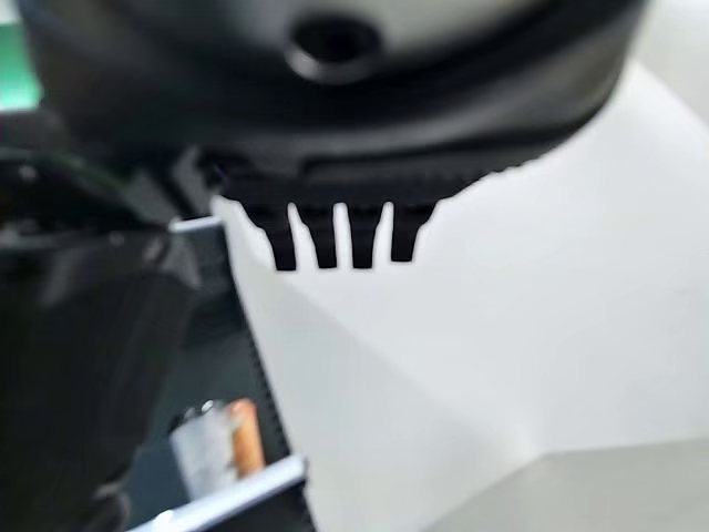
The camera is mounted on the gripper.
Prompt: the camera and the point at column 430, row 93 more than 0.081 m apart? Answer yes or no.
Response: No.

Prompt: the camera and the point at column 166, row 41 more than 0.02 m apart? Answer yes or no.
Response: Yes.

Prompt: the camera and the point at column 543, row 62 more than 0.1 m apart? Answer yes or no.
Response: No.

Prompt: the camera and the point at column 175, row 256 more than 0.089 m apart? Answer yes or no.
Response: No.

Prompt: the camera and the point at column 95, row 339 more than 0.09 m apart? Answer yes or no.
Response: No.

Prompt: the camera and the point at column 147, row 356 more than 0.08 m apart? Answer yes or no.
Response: No.

